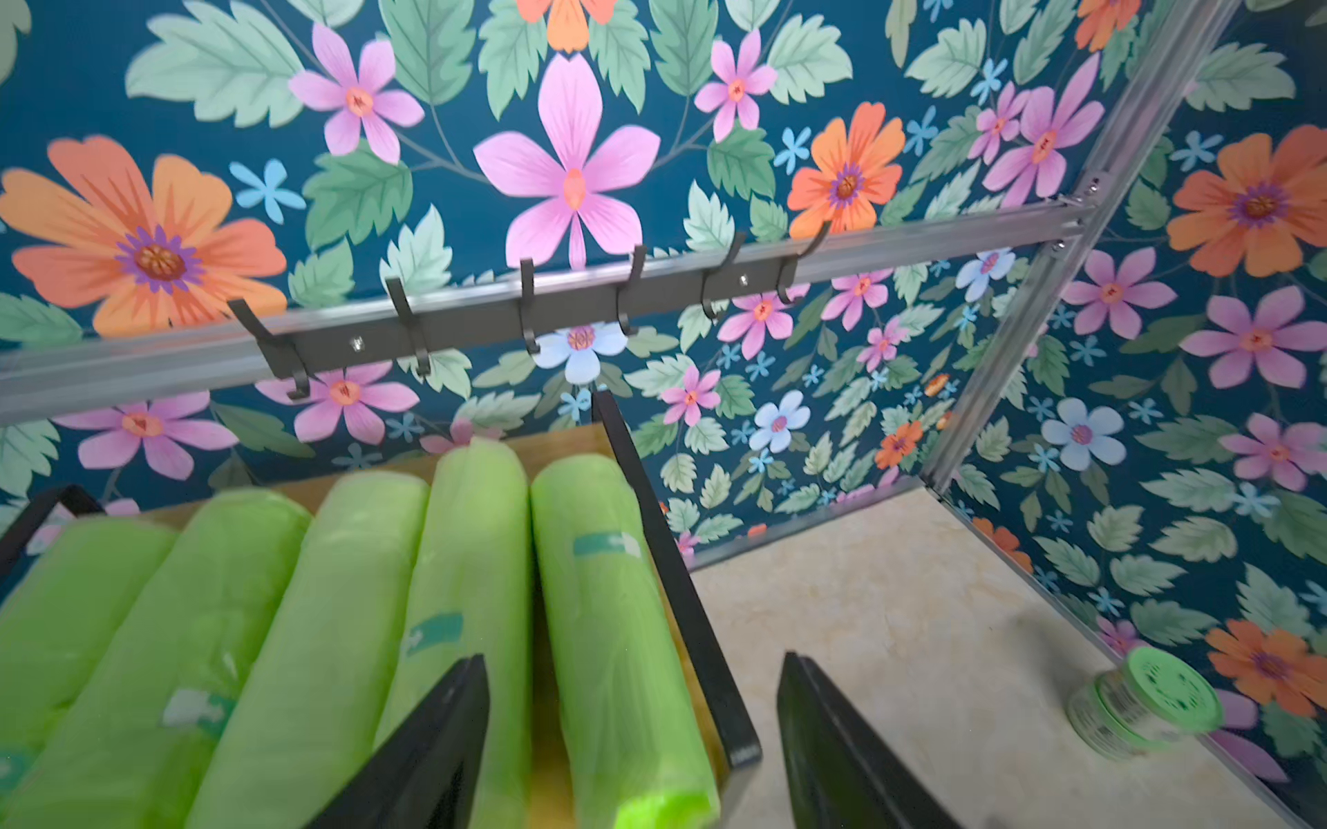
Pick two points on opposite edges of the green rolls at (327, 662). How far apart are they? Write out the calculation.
Actual span ≈ 4.5 cm
Endpoints: (266, 637), (388, 688)
Span in pixels = √((388 - 266)² + (688 - 637)²) = 132 px
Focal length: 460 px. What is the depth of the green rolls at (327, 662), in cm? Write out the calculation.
Distance from the camera = focal length × actual span / span in pixels = 460 × 4.5 / 132 = 15.7 cm
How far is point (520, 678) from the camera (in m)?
0.157
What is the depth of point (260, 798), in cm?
12.5
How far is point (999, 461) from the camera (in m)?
0.715
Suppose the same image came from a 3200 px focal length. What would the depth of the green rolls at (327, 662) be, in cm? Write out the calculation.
Distance from the camera = focal length × actual span / span in pixels = 3200 × 4.5 / 132 = 109.1 cm
